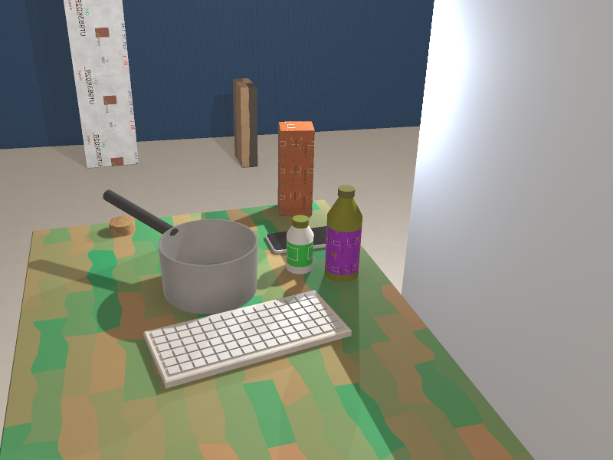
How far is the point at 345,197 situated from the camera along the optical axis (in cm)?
109.4

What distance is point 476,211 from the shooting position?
1294 mm

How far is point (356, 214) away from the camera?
3.631ft

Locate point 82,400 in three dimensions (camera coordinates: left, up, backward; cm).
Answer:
(30.8, -23.4, -86.3)

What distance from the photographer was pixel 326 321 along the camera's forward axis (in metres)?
1.019

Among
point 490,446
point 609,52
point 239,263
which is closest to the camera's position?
point 490,446

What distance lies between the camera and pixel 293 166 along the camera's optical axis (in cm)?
134.3

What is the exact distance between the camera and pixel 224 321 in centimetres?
101.2

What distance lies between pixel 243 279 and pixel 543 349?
55.4 centimetres

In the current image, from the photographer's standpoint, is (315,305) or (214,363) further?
(315,305)

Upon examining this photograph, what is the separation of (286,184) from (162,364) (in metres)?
0.559

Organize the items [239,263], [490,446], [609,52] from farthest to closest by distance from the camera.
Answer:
1. [239,263]
2. [609,52]
3. [490,446]

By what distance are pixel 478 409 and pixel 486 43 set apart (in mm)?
688

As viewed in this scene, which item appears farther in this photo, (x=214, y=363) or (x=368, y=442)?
(x=214, y=363)

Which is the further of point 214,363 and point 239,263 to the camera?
point 239,263

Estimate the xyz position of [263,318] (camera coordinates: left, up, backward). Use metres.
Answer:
(0.070, -0.143, -1.017)

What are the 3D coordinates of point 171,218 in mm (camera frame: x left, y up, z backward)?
(295, 26, -1371)

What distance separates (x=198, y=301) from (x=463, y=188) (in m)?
0.623

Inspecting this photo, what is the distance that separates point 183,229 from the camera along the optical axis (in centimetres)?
114.1

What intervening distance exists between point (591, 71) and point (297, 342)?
60.3cm

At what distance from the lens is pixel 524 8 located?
1.074 meters

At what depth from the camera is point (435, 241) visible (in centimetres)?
147.7

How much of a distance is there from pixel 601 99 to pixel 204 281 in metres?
0.669
